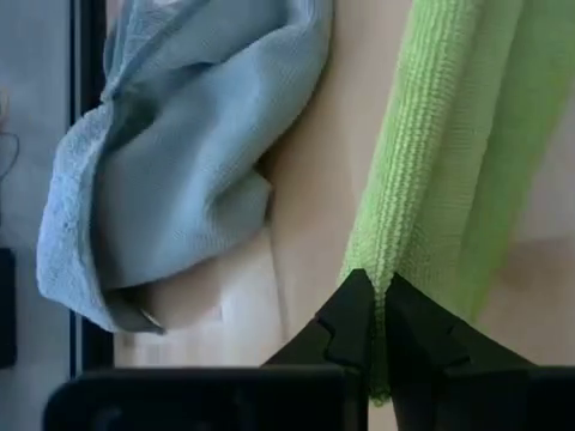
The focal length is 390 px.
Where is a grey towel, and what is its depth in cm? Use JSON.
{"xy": [213, 61], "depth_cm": 18.5}
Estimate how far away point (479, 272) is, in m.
0.14
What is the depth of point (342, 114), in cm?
18.6
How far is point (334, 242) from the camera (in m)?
0.18
